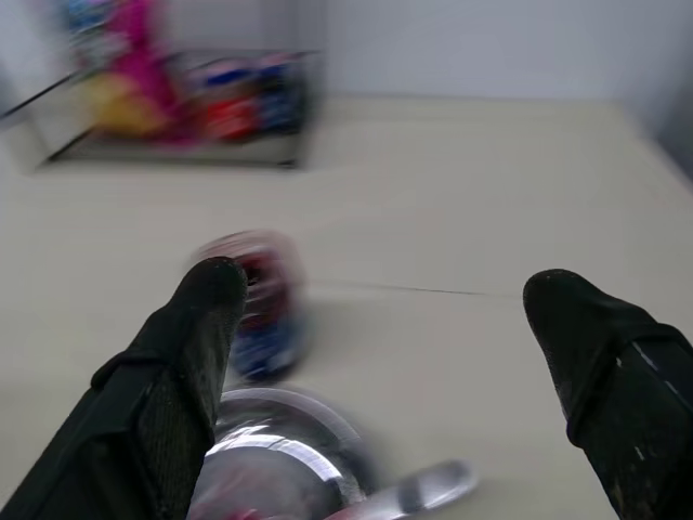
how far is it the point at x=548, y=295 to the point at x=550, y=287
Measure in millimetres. 2 mm
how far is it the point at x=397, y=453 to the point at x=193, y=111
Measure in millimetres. 432 mm
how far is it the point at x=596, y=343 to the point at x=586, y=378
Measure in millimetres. 7 mm
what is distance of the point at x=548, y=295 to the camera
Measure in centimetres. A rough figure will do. 9 cm
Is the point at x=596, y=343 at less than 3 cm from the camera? no
